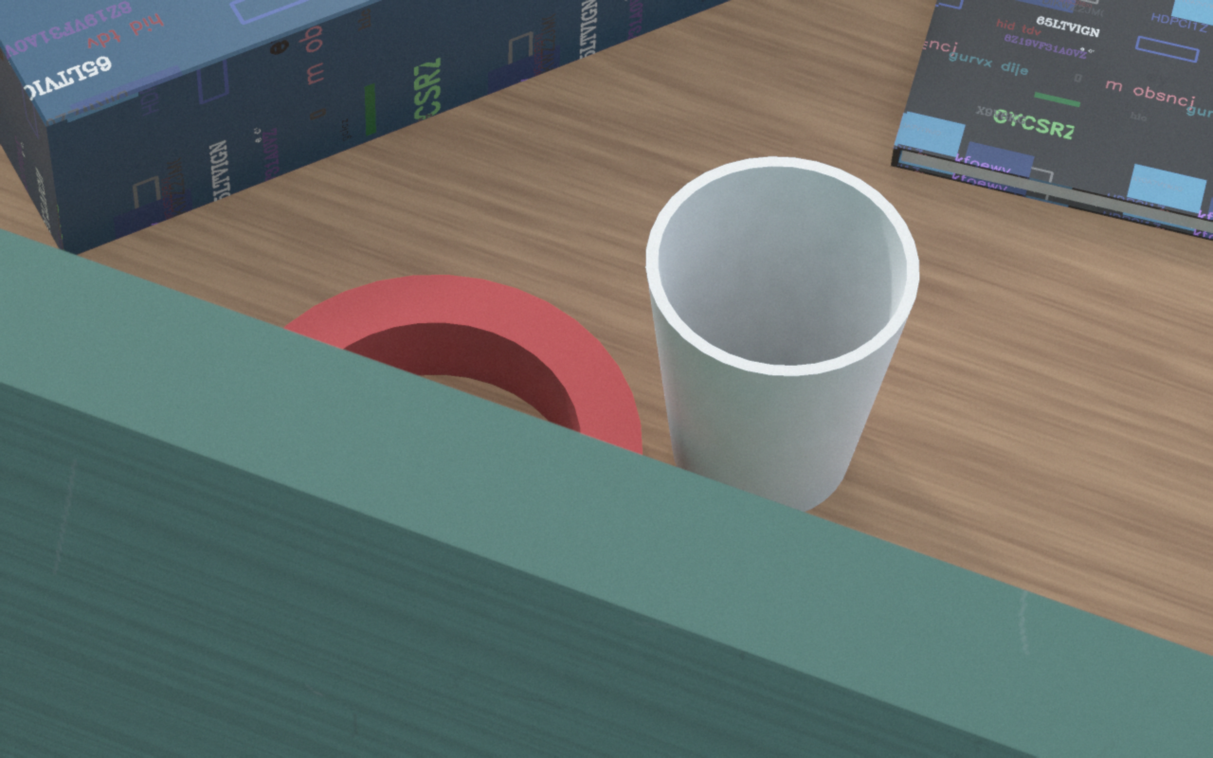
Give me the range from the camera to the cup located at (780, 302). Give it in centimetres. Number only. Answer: 98.0
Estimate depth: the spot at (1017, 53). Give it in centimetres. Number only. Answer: 106.1
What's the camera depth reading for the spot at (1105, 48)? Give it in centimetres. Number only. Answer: 106.4
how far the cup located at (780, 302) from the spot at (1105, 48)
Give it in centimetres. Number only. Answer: 14.8
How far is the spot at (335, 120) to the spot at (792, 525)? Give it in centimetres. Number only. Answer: 62.0
